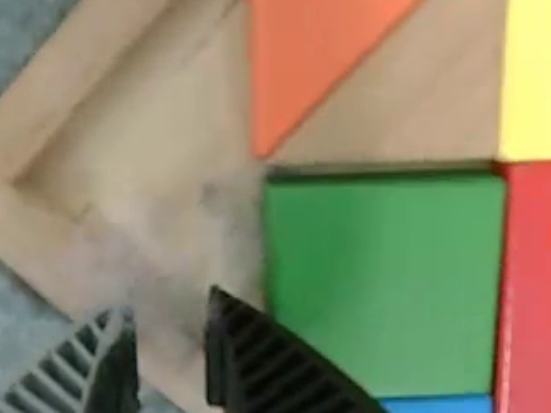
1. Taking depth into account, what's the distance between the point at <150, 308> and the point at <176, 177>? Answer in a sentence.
My estimate is 2.3cm.
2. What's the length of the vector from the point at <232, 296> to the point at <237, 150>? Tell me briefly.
Best guess: 2.4cm.
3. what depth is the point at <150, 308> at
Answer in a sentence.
Its depth is about 12.8cm.
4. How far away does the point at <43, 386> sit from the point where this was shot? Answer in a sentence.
The camera is 10.0cm from the point at <43, 386>.
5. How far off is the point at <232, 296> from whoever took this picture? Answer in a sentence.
It's roughly 12.4cm from the lens.
